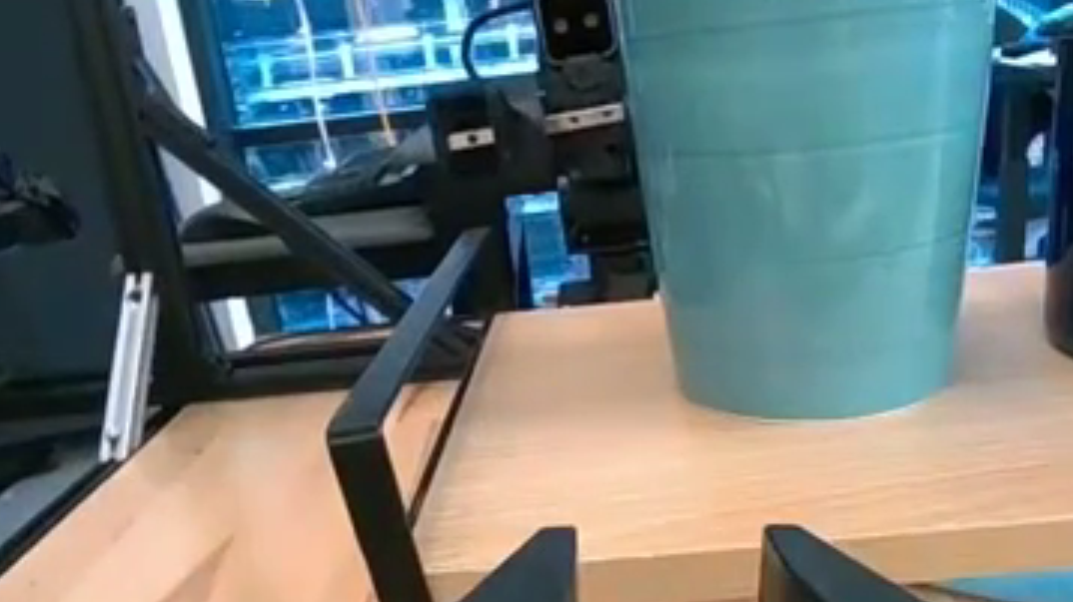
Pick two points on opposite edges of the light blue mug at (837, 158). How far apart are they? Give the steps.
Actual size ≈ 8.1 cm
Endpoints: (642, 178), (979, 144)
Size in the image = √((979 − 642)² + (178 − 144)²) = 339 px
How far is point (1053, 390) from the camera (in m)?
0.252
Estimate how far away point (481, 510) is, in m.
0.223
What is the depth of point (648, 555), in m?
0.197
